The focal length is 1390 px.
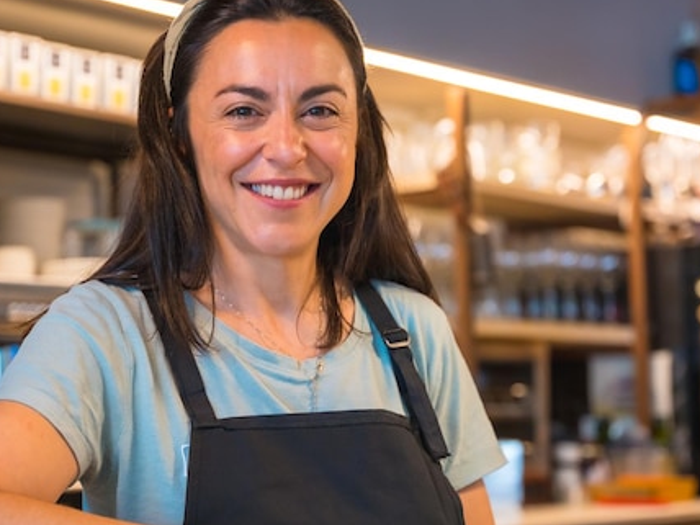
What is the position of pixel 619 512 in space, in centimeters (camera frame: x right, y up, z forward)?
(90, -83, 464)

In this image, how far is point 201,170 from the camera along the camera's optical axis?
5.97ft

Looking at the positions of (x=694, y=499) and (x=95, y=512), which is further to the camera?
(x=694, y=499)

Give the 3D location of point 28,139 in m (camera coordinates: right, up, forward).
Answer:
(-1.00, 0.38, 4.32)

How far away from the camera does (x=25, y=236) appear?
4.00m

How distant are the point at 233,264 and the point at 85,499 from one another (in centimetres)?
36

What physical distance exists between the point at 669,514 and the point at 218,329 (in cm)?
325

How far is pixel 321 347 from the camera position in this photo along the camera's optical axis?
1.83m

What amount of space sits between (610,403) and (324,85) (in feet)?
12.9

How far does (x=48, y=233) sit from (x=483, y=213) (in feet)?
6.24

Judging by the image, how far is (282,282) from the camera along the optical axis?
72.6 inches

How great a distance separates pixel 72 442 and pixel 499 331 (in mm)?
3426

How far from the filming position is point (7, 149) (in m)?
4.37

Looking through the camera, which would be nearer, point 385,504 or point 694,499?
point 385,504

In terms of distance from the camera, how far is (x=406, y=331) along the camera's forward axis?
6.21 feet

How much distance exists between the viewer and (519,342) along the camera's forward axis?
16.6 ft

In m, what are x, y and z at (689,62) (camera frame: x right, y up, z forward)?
(1.33, 0.78, 5.50)

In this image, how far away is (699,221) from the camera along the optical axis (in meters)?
5.63

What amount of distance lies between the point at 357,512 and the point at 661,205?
13.4ft

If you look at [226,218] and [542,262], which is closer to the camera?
[226,218]

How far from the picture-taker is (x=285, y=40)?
1.78 meters
